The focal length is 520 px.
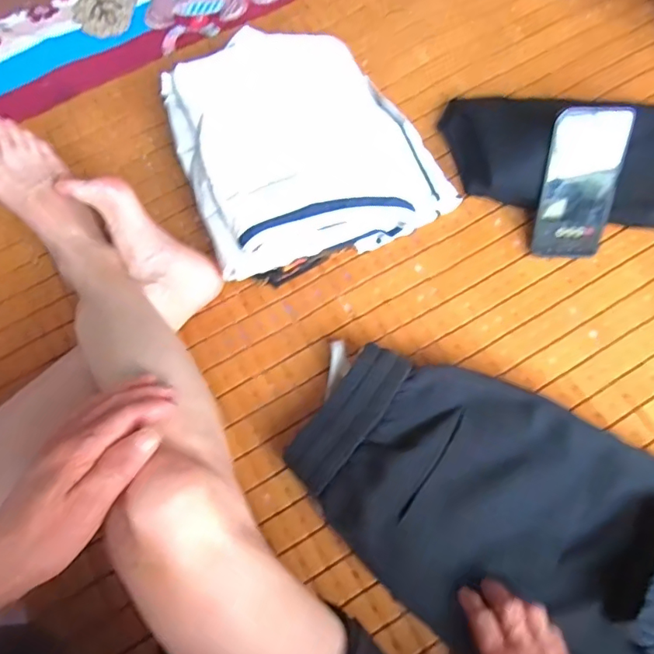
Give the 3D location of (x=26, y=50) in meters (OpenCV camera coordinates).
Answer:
(-0.455, -0.419, 0.782)

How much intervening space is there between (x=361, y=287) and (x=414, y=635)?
1.194 ft

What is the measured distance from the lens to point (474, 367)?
58.1cm

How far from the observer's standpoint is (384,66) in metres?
0.738

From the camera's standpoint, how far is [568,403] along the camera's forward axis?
0.560m

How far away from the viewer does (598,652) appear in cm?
47.7

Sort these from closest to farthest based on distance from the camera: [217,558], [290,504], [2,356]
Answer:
1. [217,558]
2. [290,504]
3. [2,356]

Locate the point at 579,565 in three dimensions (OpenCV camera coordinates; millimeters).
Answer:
(238, 226, 488)

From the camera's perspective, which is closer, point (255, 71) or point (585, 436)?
point (585, 436)

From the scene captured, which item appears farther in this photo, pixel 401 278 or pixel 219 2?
pixel 219 2

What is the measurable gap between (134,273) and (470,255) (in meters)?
0.392

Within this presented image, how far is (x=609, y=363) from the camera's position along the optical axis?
578 millimetres

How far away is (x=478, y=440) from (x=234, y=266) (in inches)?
12.39

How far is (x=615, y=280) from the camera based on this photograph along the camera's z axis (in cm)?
61.3

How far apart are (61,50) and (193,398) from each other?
2.160 feet

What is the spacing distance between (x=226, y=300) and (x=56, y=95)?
16.68 inches

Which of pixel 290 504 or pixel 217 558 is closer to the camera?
pixel 217 558

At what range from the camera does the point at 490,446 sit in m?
0.513

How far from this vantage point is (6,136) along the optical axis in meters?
0.549

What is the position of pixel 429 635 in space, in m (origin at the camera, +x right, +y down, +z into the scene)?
(0.095, 0.288, 0.482)

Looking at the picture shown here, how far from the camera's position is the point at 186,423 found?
1.174 feet

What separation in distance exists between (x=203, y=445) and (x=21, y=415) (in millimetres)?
225

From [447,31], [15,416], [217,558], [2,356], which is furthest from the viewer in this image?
[447,31]
